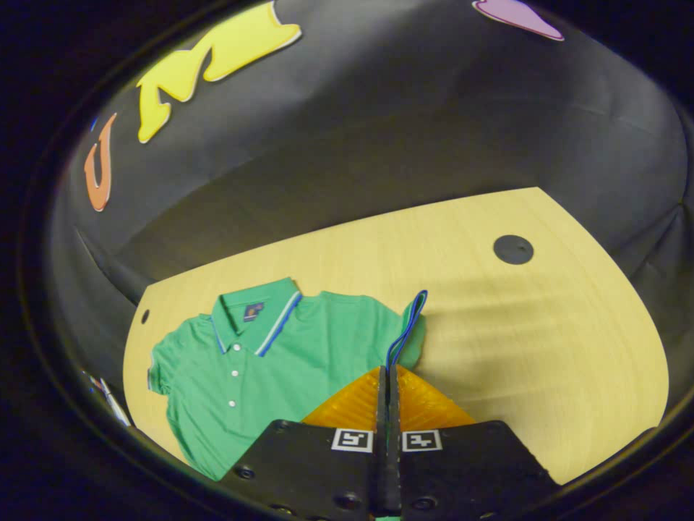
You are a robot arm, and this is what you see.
<question>In this picture, how far from the camera is the spot at (232,121), in centimetres? A rough figure will do.</question>
<answer>22 centimeters</answer>
<question>Camera-wise, the spot at (333,145) or the spot at (349,222), which is closer?</question>
<answer>the spot at (333,145)</answer>
<question>what depth is the spot at (320,409) at
Measure in centimetres. A rough figure will do.</question>
<answer>8 centimeters</answer>
<question>How far is the spot at (581,266) from me, looking through this camera, in centimetres? A rough figure will do.</question>
<answer>18 centimeters</answer>
<question>I want to know how far the spot at (362,289) is from the camera. Measure in centimetres. A rough figure will do.</question>
<answer>29 centimeters</answer>
<question>Camera-to-spot at (374,302) range, in centimetres? A rough figure will do.</question>
<answer>27 centimeters</answer>
